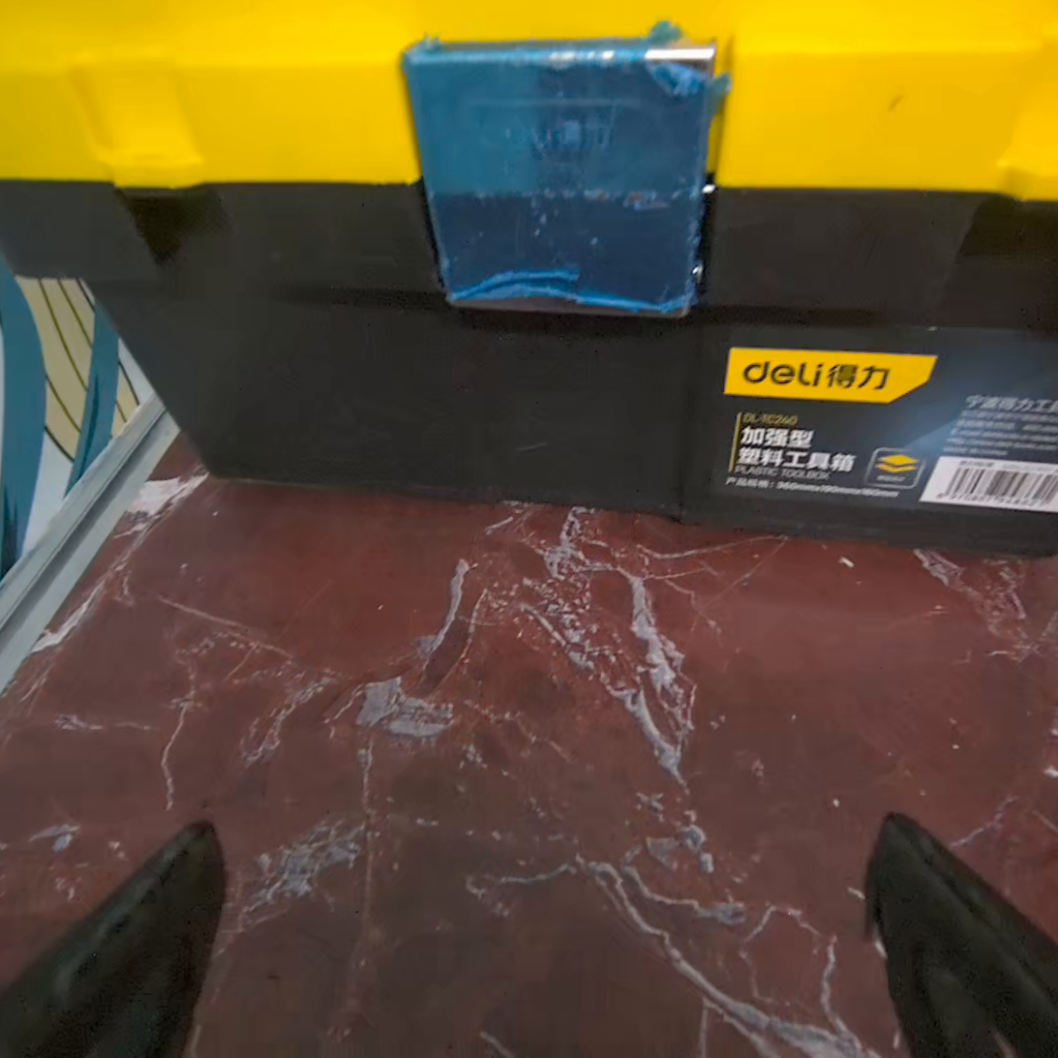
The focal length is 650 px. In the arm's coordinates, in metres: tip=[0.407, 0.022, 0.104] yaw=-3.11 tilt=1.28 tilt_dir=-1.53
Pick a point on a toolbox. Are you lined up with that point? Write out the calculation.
Toolbox: at (524, 378)
Going straight down, the gripper lands at: (556, 986)
Gap right in the image ≈ -0.007 m
Gap up in the image ≈ 0.132 m
Image right, in the arm's axes = (cos(yaw), sin(yaw)) = (cos(-3.11), sin(-3.11)) = (-1.000, -0.032)
Image up, in the arm's axes = (-sin(yaw), cos(yaw)) = (0.032, -1.000)
Move = gap right × image right + gap up × image up = -0.007 × (-1.000, -0.032) + 0.132 × (0.032, -1.000) = (0.011, -0.132) m
New position = tip + move = (0.407, 0.022) + (0.011, -0.132) = (0.418, -0.110) m
Distance to move = √(0.011² + (-0.132)²) = 0.132 m
Lined up (within 0.02 m)? 0.132 ≥ 0.02, so no
